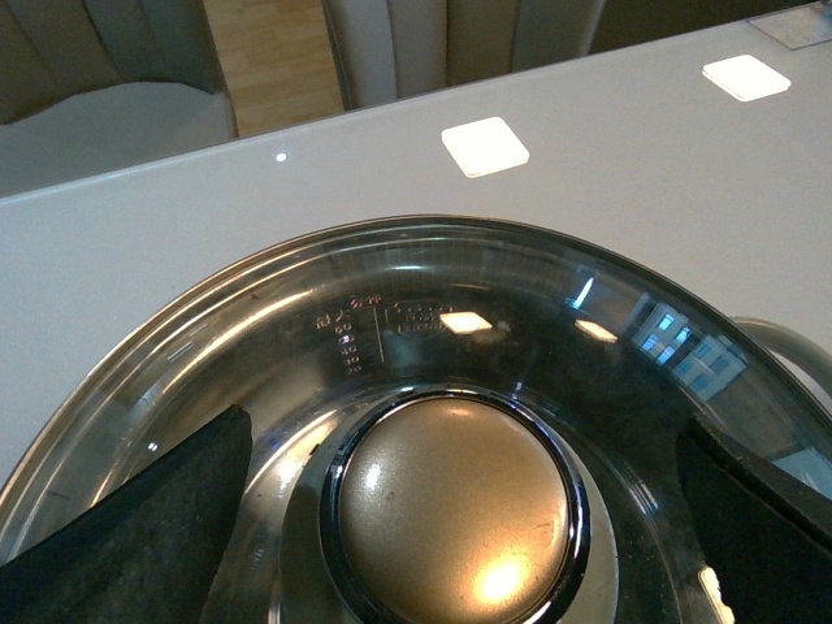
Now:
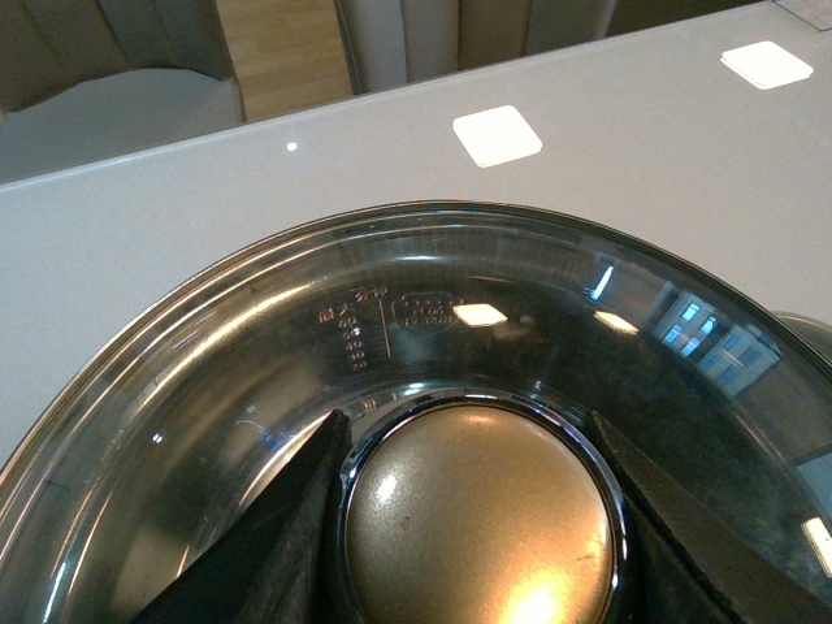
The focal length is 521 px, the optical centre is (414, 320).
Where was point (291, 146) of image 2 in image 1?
[283, 158]
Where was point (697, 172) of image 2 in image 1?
[679, 182]
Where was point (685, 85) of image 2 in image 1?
[667, 98]
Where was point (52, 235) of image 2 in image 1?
[49, 249]
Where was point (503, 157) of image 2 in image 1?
[492, 169]
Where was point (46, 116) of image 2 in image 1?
[37, 130]
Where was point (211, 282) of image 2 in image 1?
[209, 293]
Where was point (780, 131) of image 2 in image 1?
[758, 143]
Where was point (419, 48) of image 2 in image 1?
[408, 62]
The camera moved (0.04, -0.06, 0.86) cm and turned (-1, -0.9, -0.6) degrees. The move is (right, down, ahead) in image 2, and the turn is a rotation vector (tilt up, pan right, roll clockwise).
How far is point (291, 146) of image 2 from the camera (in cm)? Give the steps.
Match in image 1: (283, 158)
Lens distortion: small
Without the rotation = (283, 158) rotated by (1, 0.9, 0.6) degrees = (293, 147)
Disparity in x = 293 - 291 = 2 px, too small to triangulate
Depth by eye ≈ 45.5 cm
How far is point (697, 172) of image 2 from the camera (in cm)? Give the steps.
Match in image 1: (679, 182)
Lens distortion: small
Without the rotation = (679, 182) rotated by (1, 0.9, 0.6) degrees = (692, 174)
Disparity in x = 692 - 697 = -5 px, too small to triangulate
Depth by eye ≈ 42.1 cm
